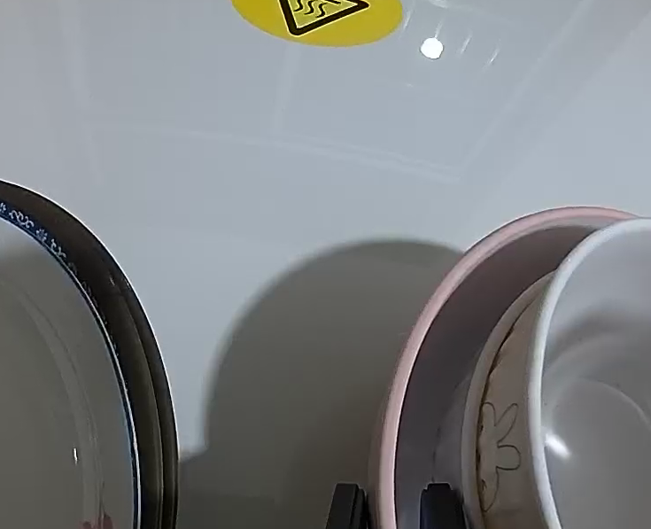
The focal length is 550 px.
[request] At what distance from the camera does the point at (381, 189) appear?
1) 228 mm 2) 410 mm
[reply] 1) 228 mm
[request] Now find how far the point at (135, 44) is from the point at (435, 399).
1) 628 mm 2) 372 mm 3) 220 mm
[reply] 3) 220 mm
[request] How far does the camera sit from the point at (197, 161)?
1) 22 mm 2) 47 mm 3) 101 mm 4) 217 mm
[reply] 4) 217 mm
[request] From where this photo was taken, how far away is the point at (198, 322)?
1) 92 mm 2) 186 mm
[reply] 2) 186 mm
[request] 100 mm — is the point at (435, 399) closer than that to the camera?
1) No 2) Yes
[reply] 1) No
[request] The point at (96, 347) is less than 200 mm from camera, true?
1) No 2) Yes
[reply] 2) Yes
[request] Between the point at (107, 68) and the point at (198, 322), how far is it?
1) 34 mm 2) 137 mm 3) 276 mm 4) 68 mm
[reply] 2) 137 mm
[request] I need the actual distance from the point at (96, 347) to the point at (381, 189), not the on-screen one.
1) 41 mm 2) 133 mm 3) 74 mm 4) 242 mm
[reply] 2) 133 mm
